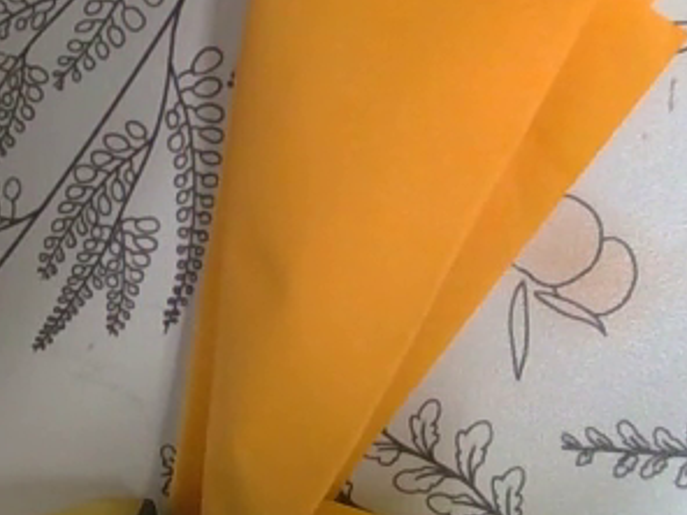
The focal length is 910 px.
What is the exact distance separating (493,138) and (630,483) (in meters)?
0.037

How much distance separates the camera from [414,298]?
9.2 cm

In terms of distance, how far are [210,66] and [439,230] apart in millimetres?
28

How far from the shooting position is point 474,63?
3.50 inches

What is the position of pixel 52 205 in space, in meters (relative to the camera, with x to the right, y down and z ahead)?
(-0.030, -0.005, 0.091)

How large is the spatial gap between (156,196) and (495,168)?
3.4 cm

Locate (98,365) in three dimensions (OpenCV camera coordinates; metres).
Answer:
(-0.026, 0.011, 0.093)

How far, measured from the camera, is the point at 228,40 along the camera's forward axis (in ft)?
0.300

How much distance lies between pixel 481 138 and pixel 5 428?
57 millimetres

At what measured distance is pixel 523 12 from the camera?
8.9 cm

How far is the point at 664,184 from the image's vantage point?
0.311ft

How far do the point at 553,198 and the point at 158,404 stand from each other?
0.045 meters

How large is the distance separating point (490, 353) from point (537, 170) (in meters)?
0.019

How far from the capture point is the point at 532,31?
0.292 ft

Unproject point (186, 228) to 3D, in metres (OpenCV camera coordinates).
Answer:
(-0.016, -0.003, 0.092)

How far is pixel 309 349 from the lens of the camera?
9.0 centimetres

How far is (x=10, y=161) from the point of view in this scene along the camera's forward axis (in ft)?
0.298

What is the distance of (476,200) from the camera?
0.091 meters
